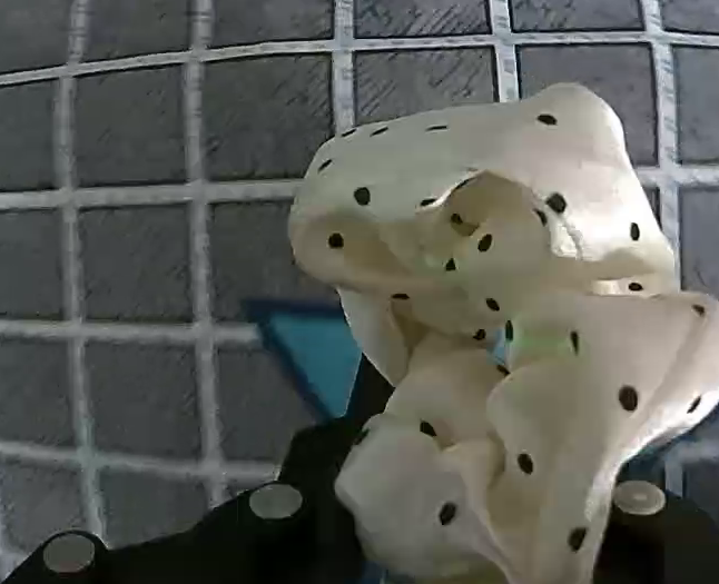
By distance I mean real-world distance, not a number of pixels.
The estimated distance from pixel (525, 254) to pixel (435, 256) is 13 millimetres.
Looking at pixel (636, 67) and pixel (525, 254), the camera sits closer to pixel (525, 254).
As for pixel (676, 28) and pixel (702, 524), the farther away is pixel (676, 28).
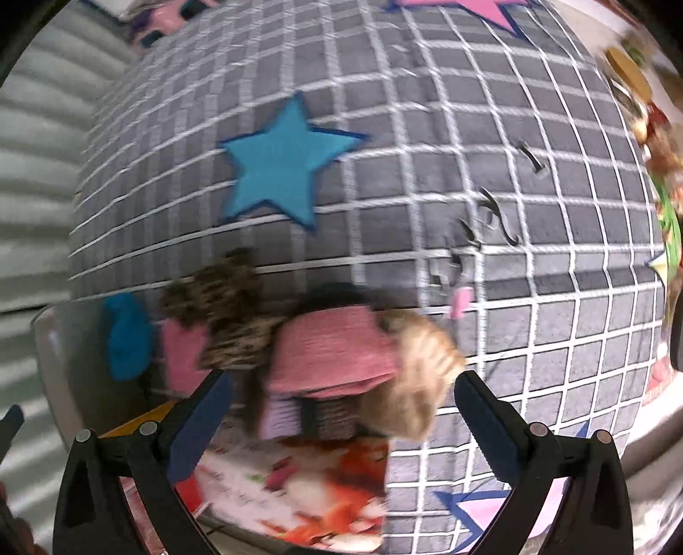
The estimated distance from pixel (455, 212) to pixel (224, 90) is 251 millimetres.
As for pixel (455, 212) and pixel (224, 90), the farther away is pixel (224, 90).
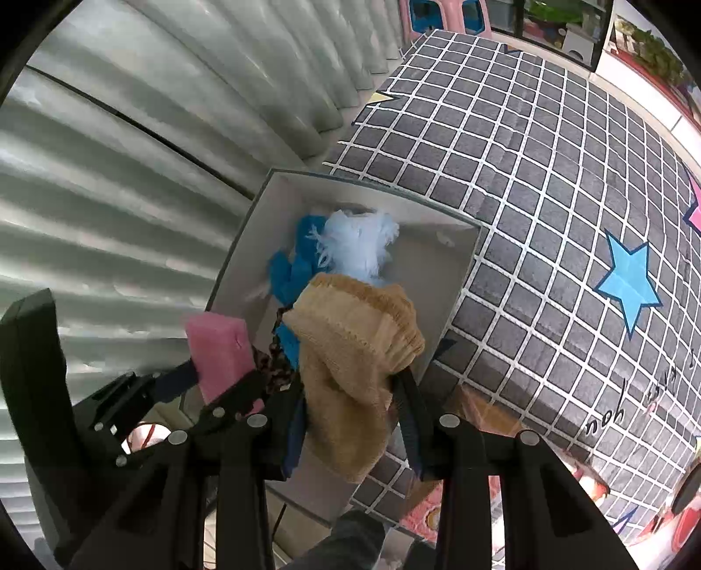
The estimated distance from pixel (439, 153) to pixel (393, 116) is 92 millimetres.
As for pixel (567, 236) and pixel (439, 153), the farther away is pixel (439, 153).
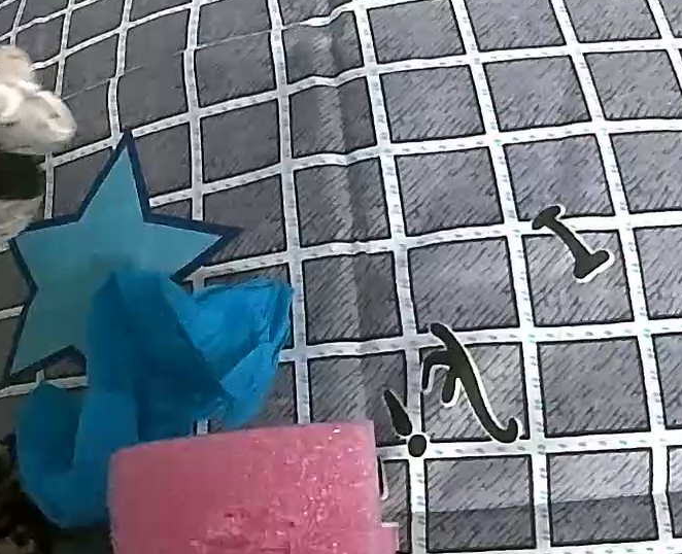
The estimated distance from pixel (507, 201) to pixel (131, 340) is 147 millimetres.
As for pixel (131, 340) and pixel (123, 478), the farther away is pixel (131, 340).
